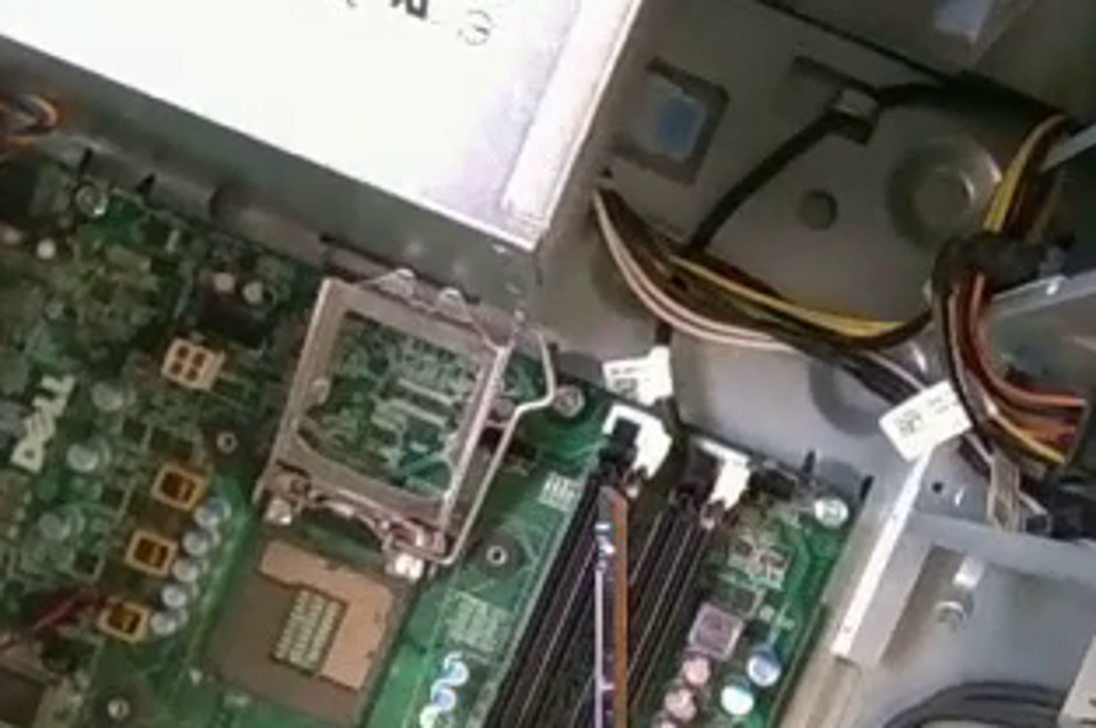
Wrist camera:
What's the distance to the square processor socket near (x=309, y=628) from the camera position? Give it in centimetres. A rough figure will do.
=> 35 centimetres
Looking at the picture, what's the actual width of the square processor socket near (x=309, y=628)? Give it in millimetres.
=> 43 millimetres
